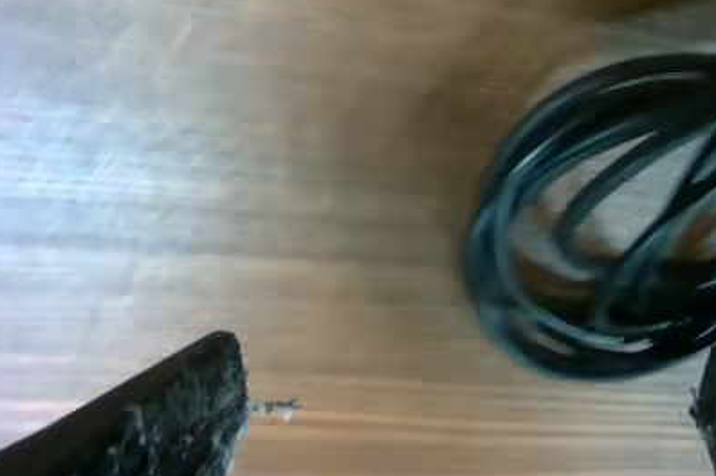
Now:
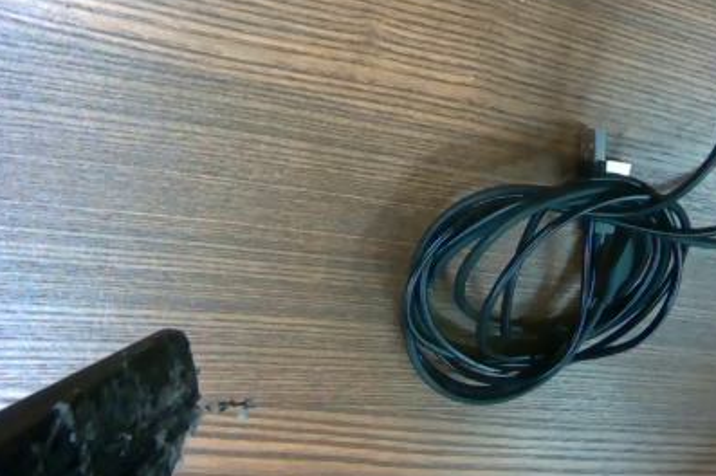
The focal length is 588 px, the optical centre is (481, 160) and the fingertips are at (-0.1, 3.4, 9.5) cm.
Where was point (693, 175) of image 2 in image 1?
out of view
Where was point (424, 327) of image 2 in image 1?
[501, 288]
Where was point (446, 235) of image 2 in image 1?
[547, 147]
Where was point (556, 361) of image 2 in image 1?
[714, 330]
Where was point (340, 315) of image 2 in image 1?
[368, 259]
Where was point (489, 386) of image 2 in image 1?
[600, 360]
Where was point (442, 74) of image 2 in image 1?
out of view
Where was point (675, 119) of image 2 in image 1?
out of view
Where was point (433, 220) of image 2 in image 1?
[521, 117]
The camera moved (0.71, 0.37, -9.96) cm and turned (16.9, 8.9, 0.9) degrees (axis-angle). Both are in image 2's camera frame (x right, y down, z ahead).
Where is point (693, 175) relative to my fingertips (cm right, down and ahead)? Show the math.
Match in image 1: out of view, so can't triangulate
Estimated depth: about 23.6 cm
Right of the camera = (x - centre x) * depth / focal length = (693 - 481) * 23.6 / 588 = 8.5 cm
Down from the camera = (y - centre y) * depth / focal length = (175 - 160) * 23.6 / 588 = 0.6 cm
Offset = (right, down, depth) - fingertips = (8.5, 0.6, 23.6) - (-0.1, 3.4, 9.5) = (8.6, -2.8, 14.1) cm
Would closing now pinch that exact spot? no
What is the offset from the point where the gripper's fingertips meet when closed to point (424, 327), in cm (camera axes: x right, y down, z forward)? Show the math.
Match in image 1: (501, 288)
Lens distortion: small
Corrected for the turn = (501, 288) rotated by (-16.9, -8.9, -0.9) degrees = (409, 491)
Shift in y = 491 - 327 = 164 px
Pixels from centre = 491 - 160 = 331 px
Depth = (focal length * move down - pixels from centre * move ahead) / shift = (588 * 0.37 - 331 * (-9.96)) / 164 = (217.56 - (-3296.76)) / 164 = 3514.32 / 164 = 21.4 cm
Right of the camera = (x - centre x) * depth / focal length = (424 - 481) * 21.4 / 588 = -2.1 cm
Down from the camera = (y - centre y) * depth / focal length = (327 - 160) * 21.4 / 588 = 6.1 cm
Offset = (right, down, depth) - fingertips = (-2.1, 6.1, 21.4) - (-0.1, 3.4, 9.5) = (-2.0, 2.7, 11.9) cm
Would closing now pinch that exact spot? no
